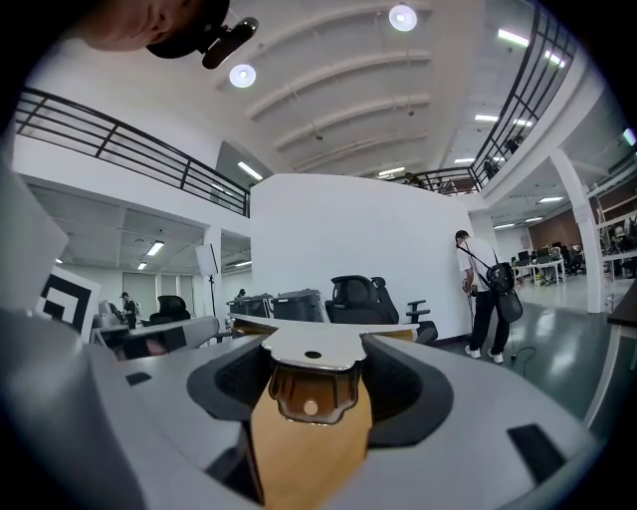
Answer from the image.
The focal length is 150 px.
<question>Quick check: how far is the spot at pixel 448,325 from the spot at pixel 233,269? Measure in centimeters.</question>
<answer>It comes to 728 centimeters.</answer>
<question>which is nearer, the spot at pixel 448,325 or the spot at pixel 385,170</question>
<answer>The spot at pixel 448,325 is nearer the lens.</answer>
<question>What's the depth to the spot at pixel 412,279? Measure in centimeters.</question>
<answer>203 centimeters or so.</answer>
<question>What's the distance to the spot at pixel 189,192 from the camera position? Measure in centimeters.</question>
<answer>Depth: 209 centimeters.</answer>
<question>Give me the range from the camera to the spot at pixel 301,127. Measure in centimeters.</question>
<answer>Roughly 438 centimeters from the viewpoint.</answer>
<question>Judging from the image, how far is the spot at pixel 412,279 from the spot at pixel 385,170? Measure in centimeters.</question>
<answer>Best guess: 679 centimeters.</answer>
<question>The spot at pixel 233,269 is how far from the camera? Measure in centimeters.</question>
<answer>It's roughly 622 centimeters from the lens.</answer>
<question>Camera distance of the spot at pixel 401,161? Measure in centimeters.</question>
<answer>Approximately 616 centimeters.</answer>
